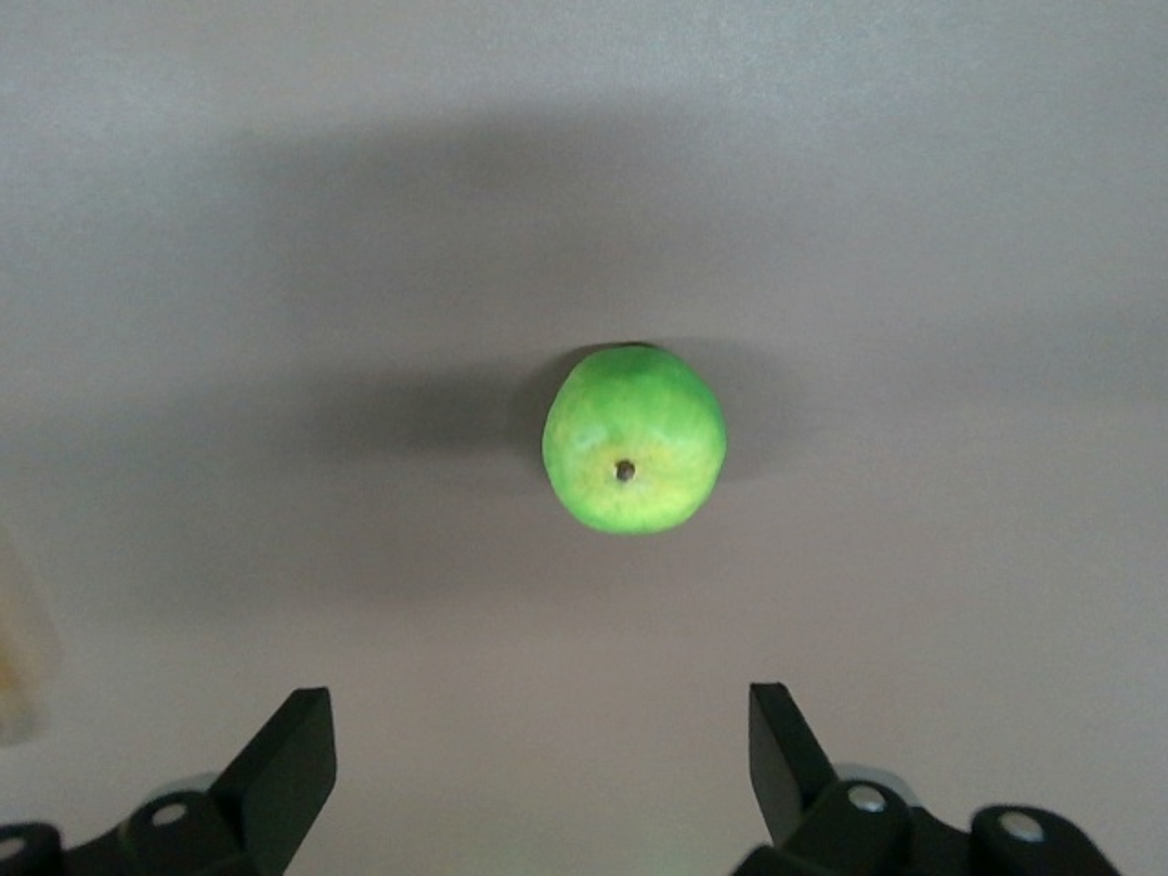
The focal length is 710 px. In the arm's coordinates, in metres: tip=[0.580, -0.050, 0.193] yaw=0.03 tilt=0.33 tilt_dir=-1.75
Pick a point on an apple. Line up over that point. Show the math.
Apple: at (634, 440)
Spot straight below the gripper: (580, 446)
Gap right in the picture ≈ 0.021 m
Gap up in the picture ≈ 0.003 m
Picture right, in the arm's axes = (cos(yaw), sin(yaw)) = (cos(0.03), sin(0.03)) = (1.000, 0.030)
Picture up, in the arm's axes = (-sin(yaw), cos(yaw)) = (-0.030, 1.000)
Move = gap right · picture right + gap up · picture up = 0.021 · (1.000, 0.030) + 0.003 · (-0.030, 1.000) = (0.021, 0.004) m
New position = tip + move = (0.580, -0.050) + (0.021, 0.004) = (0.601, -0.046) m
Length of the move = √(0.021² + 0.004²) = 0.021 m
Lined up already (within 0.02 m)? 0.021 ≥ 0.02, so no
